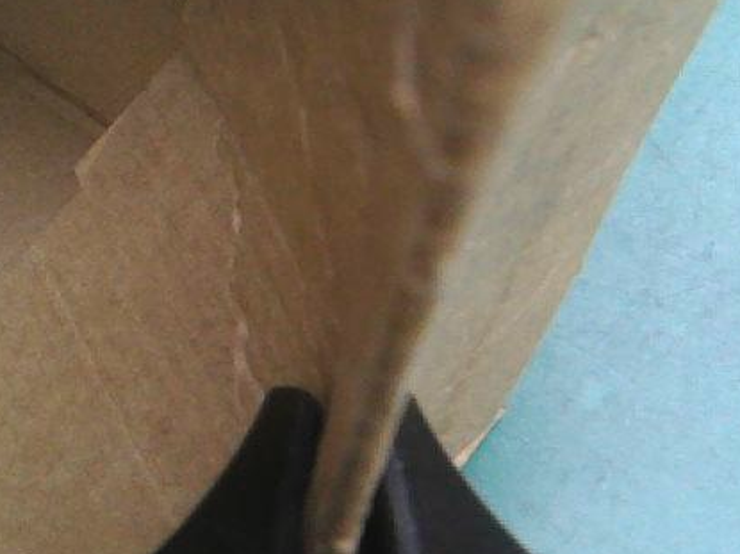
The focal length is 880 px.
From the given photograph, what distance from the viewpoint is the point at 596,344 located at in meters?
0.237

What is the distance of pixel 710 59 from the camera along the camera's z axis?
27.0 cm

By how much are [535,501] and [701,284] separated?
0.074 m

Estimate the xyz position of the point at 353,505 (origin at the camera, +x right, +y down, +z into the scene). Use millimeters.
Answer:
(-2, 25, 100)

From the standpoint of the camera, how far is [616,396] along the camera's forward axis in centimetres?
23.1

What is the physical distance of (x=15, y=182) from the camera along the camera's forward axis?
26.4cm

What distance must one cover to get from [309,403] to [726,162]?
0.186m

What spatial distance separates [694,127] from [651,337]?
6.7 cm

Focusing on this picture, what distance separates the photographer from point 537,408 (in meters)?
0.231

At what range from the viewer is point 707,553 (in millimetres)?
215

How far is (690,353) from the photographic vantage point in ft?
0.767

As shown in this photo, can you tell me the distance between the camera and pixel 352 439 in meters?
0.105

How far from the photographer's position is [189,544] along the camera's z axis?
0.268 ft

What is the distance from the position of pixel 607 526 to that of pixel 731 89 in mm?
134

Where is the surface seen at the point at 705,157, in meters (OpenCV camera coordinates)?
(0.096, -0.034, 0.256)

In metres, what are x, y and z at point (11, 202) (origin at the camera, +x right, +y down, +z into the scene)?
(-0.108, -0.023, 0.262)

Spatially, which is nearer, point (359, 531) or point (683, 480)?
point (359, 531)

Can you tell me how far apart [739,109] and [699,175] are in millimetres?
26

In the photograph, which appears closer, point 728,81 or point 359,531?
point 359,531
